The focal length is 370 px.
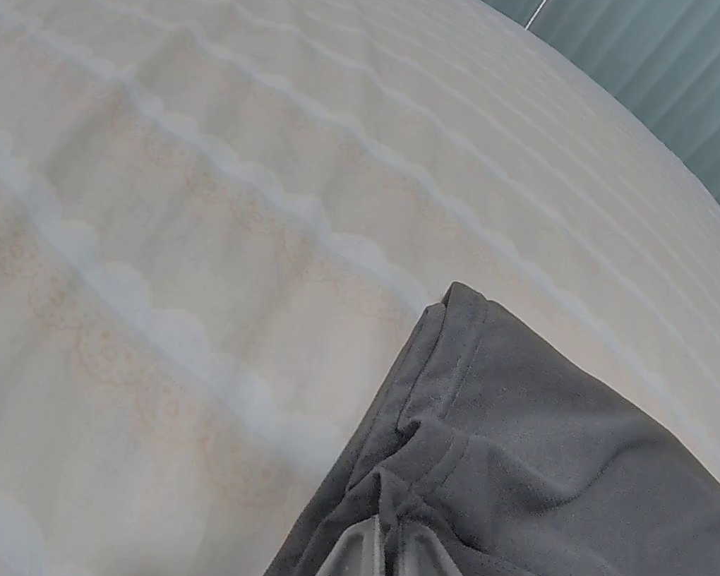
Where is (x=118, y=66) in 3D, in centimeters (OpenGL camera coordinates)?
(-14.3, 13.5, -18.2)

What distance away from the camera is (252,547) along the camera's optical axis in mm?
84

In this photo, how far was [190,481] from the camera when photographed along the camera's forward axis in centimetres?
8.9

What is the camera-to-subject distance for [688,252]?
0.364 meters

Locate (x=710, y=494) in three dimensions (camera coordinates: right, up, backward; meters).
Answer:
(0.200, -0.111, -0.131)

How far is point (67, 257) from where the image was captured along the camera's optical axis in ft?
0.374

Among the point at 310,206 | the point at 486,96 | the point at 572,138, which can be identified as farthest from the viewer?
the point at 572,138

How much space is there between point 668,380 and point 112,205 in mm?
332

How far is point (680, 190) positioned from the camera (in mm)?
557

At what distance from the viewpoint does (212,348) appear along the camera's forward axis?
11.4 centimetres

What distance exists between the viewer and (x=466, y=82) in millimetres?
344

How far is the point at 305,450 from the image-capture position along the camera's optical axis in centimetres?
10.5

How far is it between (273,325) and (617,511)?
16.2 centimetres

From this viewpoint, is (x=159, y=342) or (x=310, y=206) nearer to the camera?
(x=159, y=342)

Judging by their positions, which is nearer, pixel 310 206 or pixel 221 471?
pixel 221 471

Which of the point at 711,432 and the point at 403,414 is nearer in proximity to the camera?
the point at 403,414

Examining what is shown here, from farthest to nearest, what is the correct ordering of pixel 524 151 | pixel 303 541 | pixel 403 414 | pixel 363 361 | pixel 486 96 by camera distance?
pixel 486 96, pixel 524 151, pixel 363 361, pixel 403 414, pixel 303 541

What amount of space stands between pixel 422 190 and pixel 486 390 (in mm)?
123

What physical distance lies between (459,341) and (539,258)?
11.8 cm

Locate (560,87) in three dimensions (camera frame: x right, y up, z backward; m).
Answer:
(0.333, 0.354, -0.541)

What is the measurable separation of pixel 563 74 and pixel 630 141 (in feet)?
0.687

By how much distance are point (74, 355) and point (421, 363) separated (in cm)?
11.4

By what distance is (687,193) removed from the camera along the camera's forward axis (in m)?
0.587
